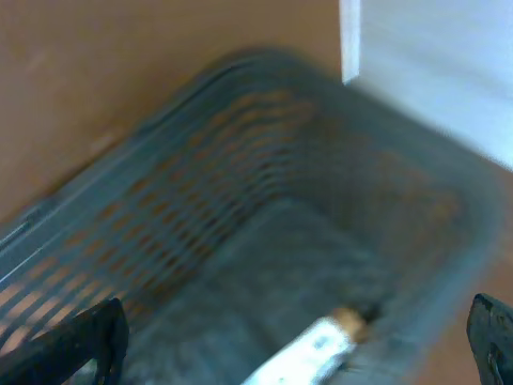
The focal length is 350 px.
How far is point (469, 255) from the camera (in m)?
0.240
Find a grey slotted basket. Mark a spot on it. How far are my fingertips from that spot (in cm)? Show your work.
Where the fingertips would meet: at (296, 316), depth ≈ 9.5 cm
Grey slotted basket: at (281, 206), depth ≈ 55.3 cm
Forward = object depth - fingertip depth = 55.3 - 9.5 = 45.8 cm
Right of the fingertips ≈ -2.9 cm
Down from the fingertips ≈ -1.3 cm
Distance = √(forward² + right² + down²) = √(45.8² + (-2.9)² + (-1.3)²) = 45.9 cm
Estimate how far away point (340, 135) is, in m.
0.362
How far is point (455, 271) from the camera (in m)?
0.239
